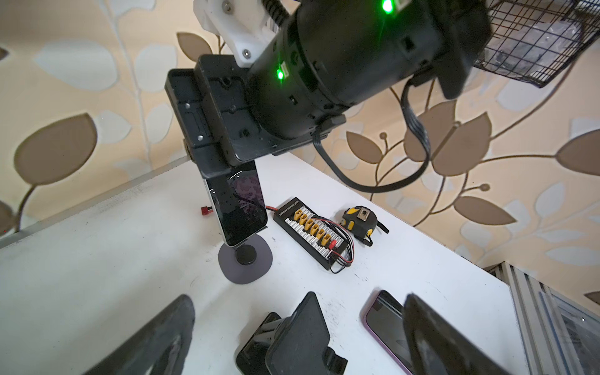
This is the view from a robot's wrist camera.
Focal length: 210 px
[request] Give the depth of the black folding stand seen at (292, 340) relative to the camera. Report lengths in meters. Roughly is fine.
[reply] It's 0.18 m away.
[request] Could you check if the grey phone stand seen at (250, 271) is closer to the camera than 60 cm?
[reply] yes
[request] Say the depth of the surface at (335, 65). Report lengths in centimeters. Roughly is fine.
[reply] About 9 cm.
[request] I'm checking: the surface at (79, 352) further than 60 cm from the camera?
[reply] no
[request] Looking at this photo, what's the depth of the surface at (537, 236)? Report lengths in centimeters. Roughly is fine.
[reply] Approximately 43 cm.
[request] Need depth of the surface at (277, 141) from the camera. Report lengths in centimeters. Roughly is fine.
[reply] 15 cm.
